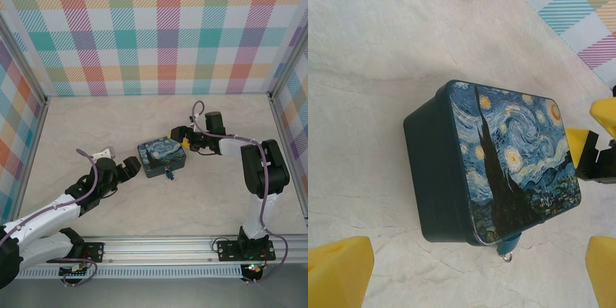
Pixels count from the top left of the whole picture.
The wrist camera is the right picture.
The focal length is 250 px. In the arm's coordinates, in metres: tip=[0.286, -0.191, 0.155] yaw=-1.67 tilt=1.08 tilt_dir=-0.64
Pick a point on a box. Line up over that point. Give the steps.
Box: pixel (507, 174)
Going straight down, the gripper lands at: (349, 256)
Error right in the picture: about 0.088 m
Error up in the picture: about 0.064 m
Picture right, in the arm's axes = (cos(yaw), sin(yaw)) = (cos(-1.67), sin(-1.67)) = (-0.099, -0.995)
Picture up, in the arm's axes = (-sin(yaw), cos(yaw)) = (0.995, -0.099)
Move = error right * picture right + error up * picture up = 0.088 * (-0.099, -0.995) + 0.064 * (0.995, -0.099) = (0.055, -0.094) m
Goal = tip + move = (0.286, -0.191) + (0.055, -0.094) = (0.341, -0.285) m
Distance to move = sqrt(0.055^2 + (-0.094)^2) = 0.109 m
Lined up already (within 0.02 m)? 0.109 >= 0.02, so no
